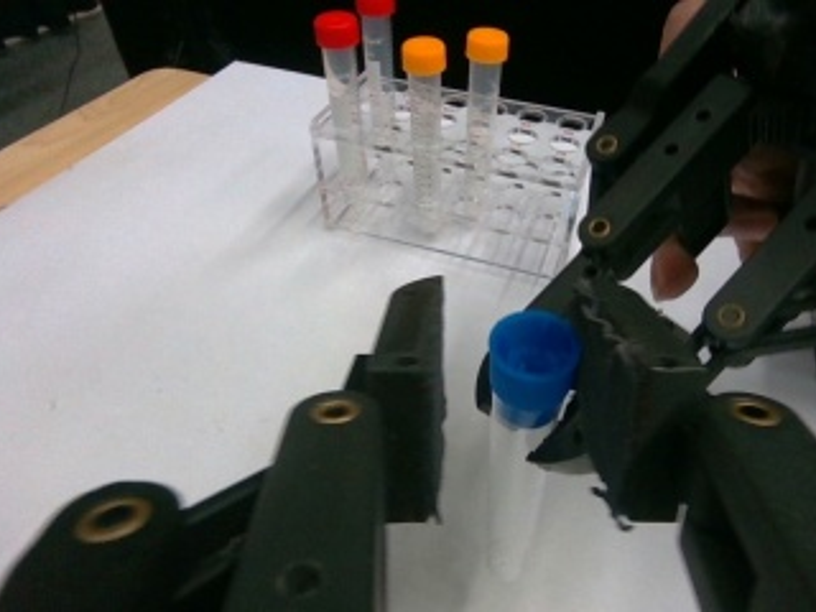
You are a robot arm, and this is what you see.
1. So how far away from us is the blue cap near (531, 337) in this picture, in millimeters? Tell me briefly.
The blue cap near (531, 337) sits 102 mm from the camera.
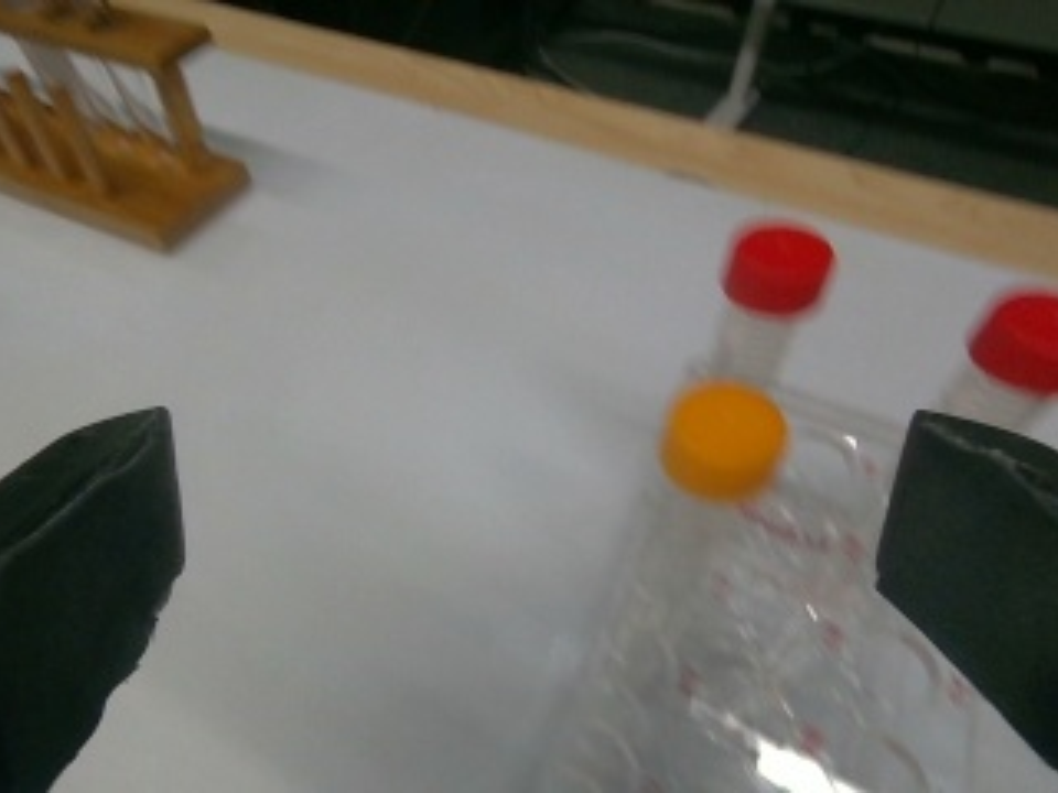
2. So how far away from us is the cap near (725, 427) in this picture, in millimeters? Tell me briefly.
The cap near (725, 427) sits 125 mm from the camera.
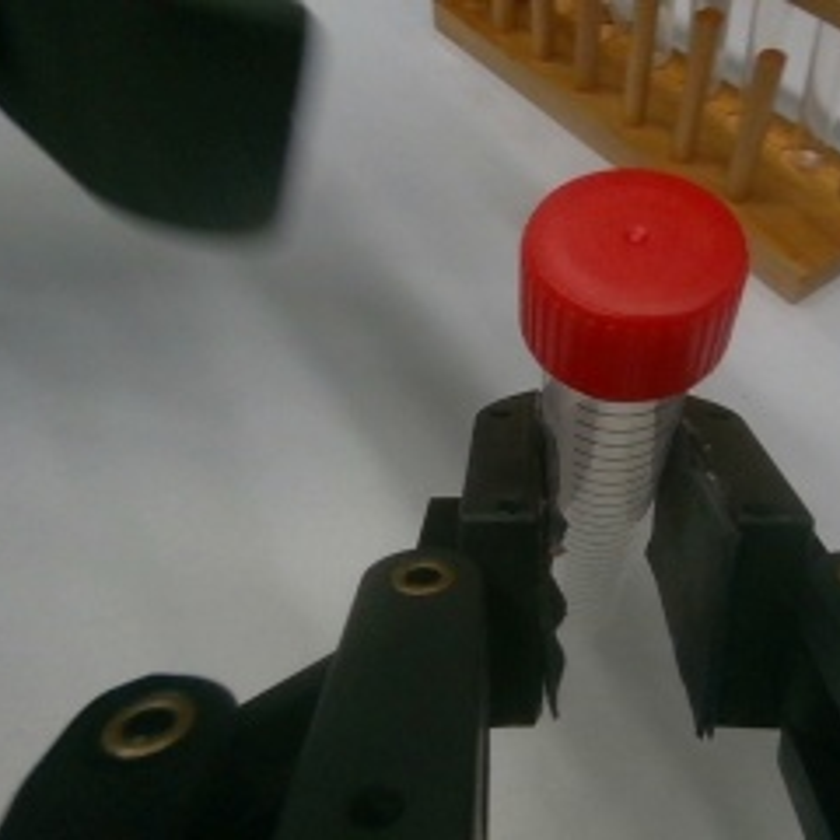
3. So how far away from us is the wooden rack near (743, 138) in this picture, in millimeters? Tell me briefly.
The wooden rack near (743, 138) sits 268 mm from the camera.
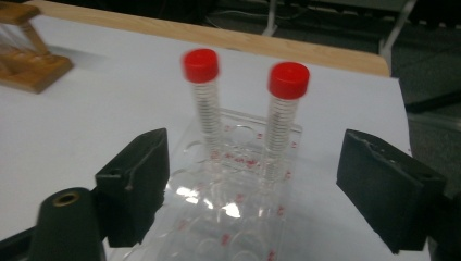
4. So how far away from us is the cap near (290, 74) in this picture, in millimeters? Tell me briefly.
The cap near (290, 74) sits 118 mm from the camera.
